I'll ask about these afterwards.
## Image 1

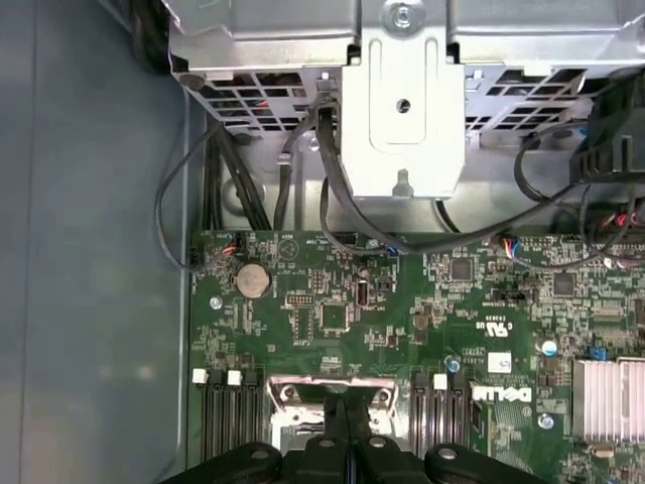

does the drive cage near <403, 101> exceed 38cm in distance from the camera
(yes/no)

No.

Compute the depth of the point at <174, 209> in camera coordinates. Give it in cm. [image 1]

22.7cm.

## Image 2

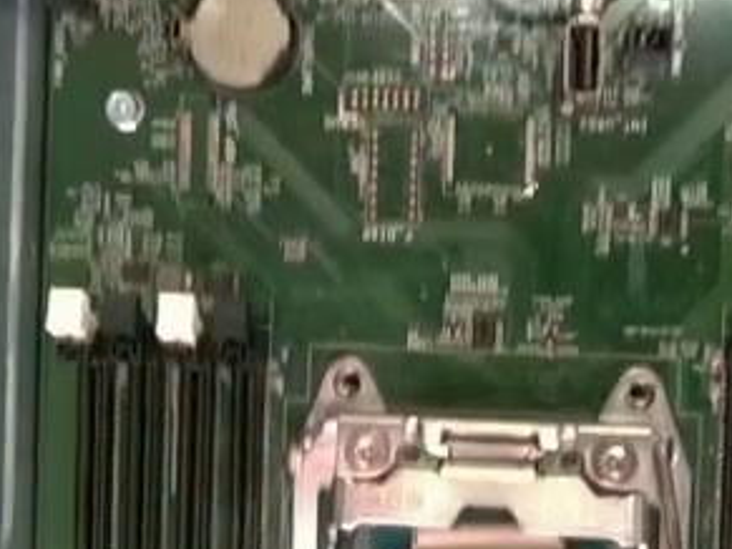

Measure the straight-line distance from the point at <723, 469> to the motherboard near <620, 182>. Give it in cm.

5.7cm.

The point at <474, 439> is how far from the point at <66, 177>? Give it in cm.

9.5cm.

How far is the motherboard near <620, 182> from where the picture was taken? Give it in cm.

18.9cm.

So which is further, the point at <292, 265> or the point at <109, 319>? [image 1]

The point at <292, 265>.

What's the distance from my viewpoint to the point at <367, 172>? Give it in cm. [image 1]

15.7cm.

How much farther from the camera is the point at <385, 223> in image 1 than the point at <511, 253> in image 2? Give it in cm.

5.8cm.

